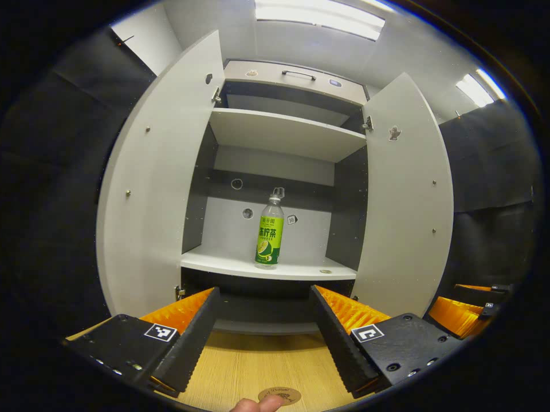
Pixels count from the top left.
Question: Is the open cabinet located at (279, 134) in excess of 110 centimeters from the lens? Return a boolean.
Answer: False

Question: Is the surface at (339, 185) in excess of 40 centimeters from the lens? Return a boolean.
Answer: True

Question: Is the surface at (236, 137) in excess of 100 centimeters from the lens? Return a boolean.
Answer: False

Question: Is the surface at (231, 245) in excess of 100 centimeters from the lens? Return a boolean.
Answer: False

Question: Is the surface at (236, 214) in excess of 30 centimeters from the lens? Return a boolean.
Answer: True

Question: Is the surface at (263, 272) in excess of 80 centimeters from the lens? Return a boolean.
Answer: False

